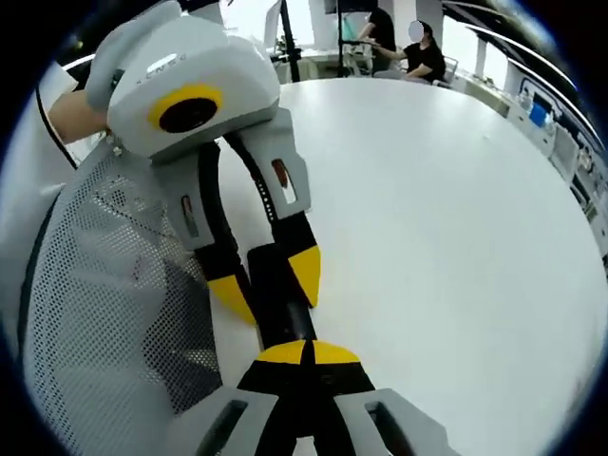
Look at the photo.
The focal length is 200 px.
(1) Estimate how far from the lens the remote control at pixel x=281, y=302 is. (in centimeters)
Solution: Around 14.6 centimeters.
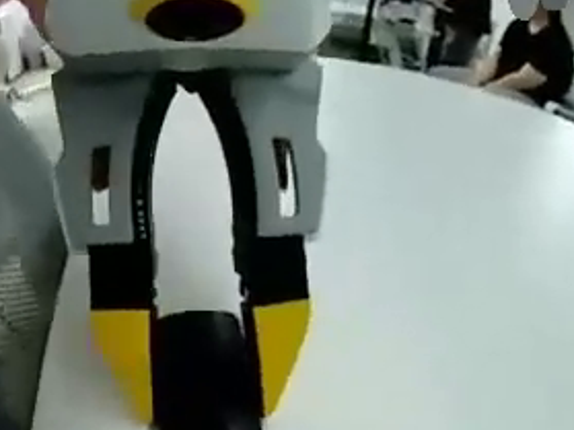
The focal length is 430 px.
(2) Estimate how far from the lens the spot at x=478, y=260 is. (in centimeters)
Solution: Around 28.8 centimeters.
